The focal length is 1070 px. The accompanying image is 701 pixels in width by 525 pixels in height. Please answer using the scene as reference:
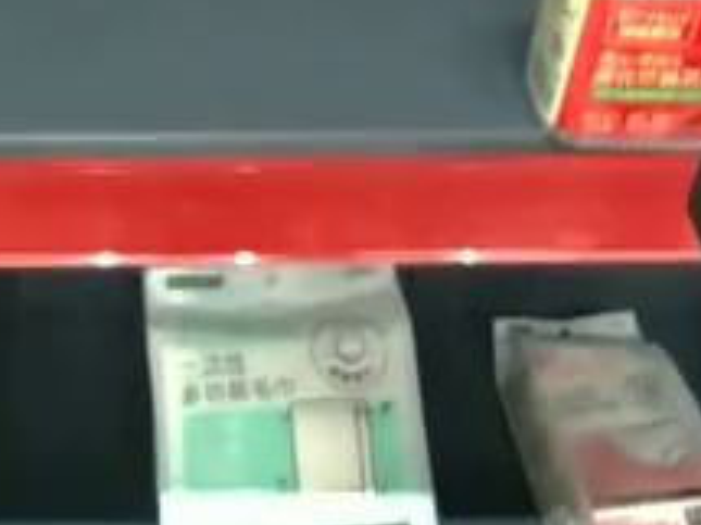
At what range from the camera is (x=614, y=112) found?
391 mm

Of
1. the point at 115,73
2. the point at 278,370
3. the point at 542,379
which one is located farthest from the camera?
the point at 542,379

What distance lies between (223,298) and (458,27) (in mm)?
304

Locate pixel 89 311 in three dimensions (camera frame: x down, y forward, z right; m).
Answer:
(0.036, 0.780, -0.192)

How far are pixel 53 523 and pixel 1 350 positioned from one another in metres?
0.138

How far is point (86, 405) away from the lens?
746 millimetres

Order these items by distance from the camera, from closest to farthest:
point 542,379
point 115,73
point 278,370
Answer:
point 115,73 < point 278,370 < point 542,379

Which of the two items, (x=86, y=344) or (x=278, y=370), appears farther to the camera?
(x=86, y=344)

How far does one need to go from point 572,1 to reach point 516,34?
65 millimetres

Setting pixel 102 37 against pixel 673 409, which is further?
pixel 673 409

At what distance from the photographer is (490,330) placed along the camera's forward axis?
81.4 cm

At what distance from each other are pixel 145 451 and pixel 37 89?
0.396 metres

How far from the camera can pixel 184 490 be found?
0.645m

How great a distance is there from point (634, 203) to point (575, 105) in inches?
1.62

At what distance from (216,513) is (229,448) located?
39 mm

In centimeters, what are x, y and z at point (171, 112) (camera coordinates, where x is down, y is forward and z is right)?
(-5.4, 38.2, -6.4)

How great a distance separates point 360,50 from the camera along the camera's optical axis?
423 millimetres

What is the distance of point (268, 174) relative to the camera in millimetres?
376

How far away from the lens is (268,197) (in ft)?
1.245

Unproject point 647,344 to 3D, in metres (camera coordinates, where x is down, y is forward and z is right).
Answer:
(0.057, 0.802, 0.208)

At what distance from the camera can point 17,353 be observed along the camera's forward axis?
756 mm

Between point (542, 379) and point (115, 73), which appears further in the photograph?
point (542, 379)

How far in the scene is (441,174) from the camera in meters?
0.385
